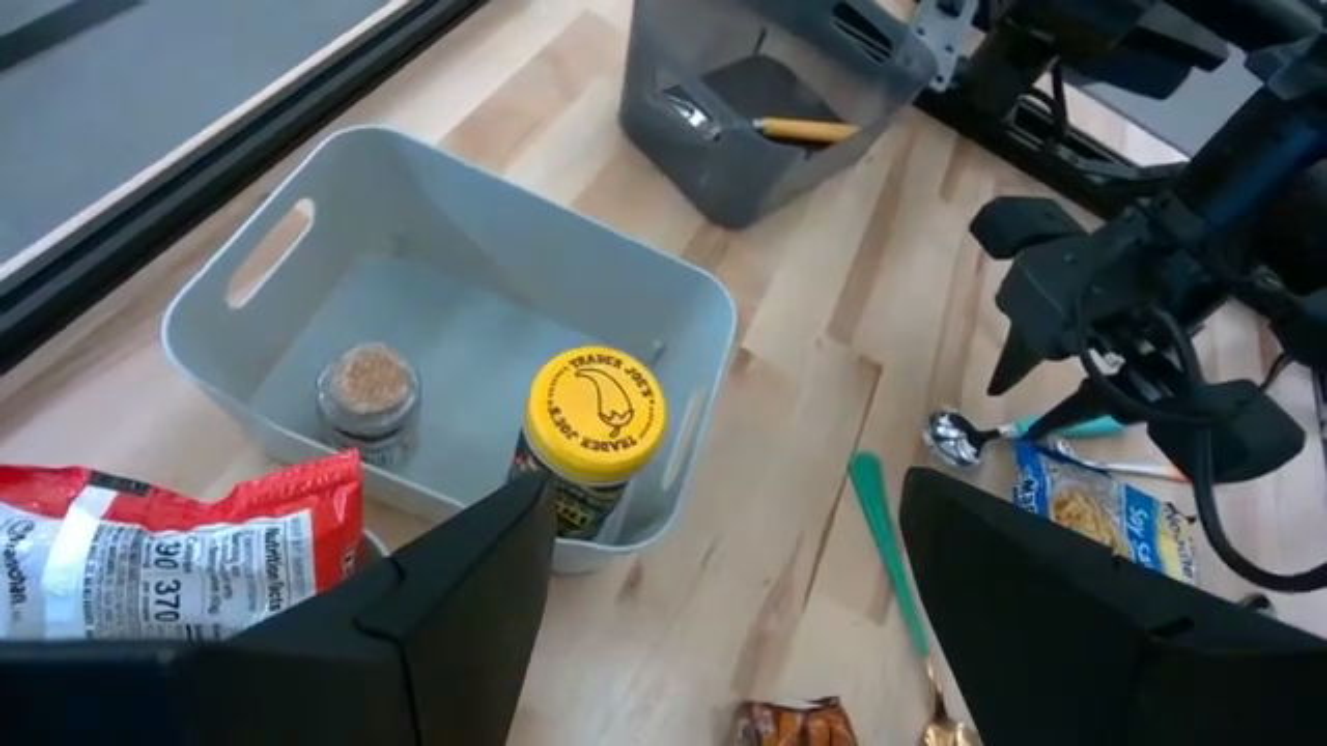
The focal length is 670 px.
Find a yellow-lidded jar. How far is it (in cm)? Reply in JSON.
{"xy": [596, 417], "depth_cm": 22.7}
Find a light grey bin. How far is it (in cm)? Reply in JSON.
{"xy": [685, 293], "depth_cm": 31.9}
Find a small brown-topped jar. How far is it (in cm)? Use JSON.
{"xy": [368, 388], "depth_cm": 26.0}
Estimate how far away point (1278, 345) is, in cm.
57.1
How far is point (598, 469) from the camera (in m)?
0.222
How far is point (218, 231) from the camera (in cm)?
33.7
